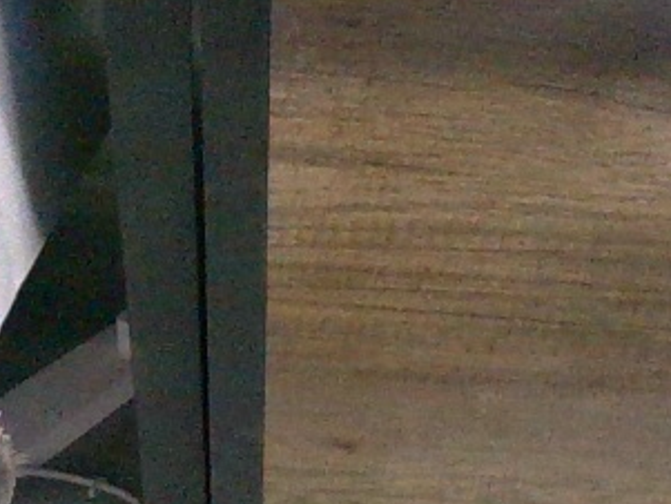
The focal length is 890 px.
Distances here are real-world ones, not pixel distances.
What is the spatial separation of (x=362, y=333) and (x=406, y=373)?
0.109ft

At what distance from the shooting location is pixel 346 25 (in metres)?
0.342

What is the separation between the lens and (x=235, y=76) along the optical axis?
0.353 metres

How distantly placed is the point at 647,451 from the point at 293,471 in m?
0.182

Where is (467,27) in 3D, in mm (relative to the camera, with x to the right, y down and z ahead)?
(49, -85, 342)

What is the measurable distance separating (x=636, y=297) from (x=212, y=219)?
7.54 inches

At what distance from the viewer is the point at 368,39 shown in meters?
0.345

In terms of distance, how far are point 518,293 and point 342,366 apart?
0.091 m

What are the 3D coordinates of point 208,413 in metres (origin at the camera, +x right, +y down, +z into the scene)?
(-0.066, 0.084, 0.457)

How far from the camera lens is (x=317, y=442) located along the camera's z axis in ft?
1.511

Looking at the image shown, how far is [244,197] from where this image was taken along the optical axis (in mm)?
380

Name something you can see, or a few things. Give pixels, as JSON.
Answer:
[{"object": "black upright post", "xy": [150, 177]}]

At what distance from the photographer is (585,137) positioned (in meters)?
0.364

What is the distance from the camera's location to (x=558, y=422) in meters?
0.447

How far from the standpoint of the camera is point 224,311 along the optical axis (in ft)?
1.352
